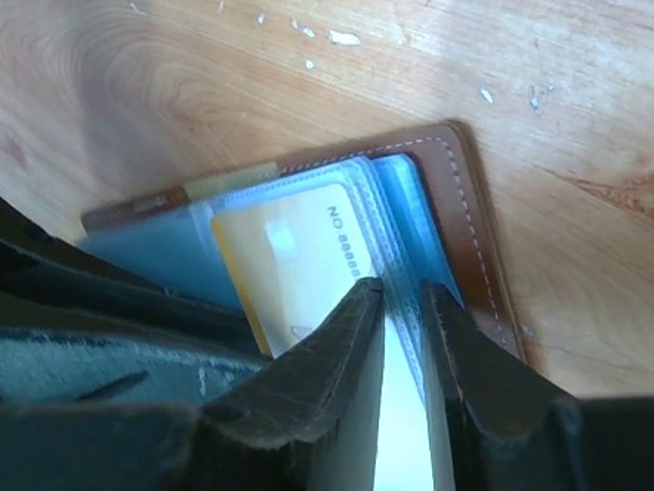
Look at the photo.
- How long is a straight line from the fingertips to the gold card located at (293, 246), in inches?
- about 1.2 in
